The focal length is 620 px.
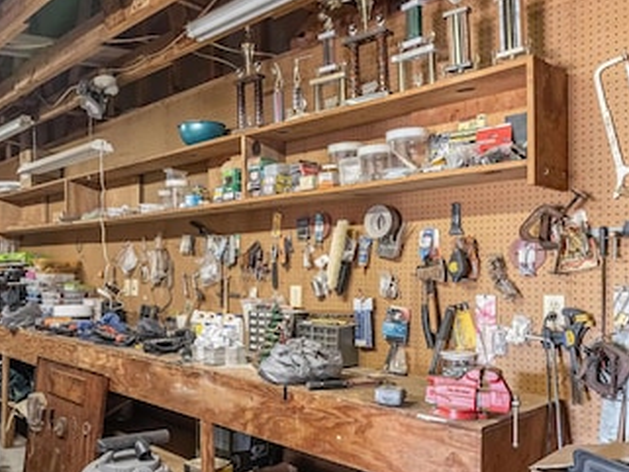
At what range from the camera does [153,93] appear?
12.6ft

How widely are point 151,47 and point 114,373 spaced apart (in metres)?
1.78

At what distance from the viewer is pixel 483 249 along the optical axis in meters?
2.31

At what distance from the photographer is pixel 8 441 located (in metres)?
3.88

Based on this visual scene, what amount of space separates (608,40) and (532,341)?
95 cm

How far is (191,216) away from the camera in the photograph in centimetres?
333

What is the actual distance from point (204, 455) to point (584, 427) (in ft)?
4.32

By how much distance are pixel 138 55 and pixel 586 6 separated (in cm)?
230

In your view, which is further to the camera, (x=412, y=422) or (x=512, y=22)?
(x=512, y=22)

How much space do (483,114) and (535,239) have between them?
471mm

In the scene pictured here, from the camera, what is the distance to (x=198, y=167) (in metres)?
3.40

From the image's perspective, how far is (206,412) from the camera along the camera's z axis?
2392mm

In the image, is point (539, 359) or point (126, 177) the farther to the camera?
point (126, 177)

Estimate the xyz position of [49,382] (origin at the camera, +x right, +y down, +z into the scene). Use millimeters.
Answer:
(-1457, 811, 3209)

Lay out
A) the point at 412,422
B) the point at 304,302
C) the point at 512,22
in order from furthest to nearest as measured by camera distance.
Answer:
the point at 304,302, the point at 512,22, the point at 412,422

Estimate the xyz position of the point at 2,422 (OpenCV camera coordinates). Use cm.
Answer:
(-208, 125, 382)

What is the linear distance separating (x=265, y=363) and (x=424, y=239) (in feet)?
2.46

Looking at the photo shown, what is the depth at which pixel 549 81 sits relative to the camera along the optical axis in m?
2.10

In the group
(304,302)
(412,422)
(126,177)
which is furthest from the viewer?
(126,177)

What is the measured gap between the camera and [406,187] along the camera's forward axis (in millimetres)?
2341

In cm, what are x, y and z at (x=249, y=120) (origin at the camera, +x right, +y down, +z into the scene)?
(-33, -56, 306)

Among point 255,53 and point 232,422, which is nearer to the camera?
point 232,422

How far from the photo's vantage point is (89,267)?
4.27m
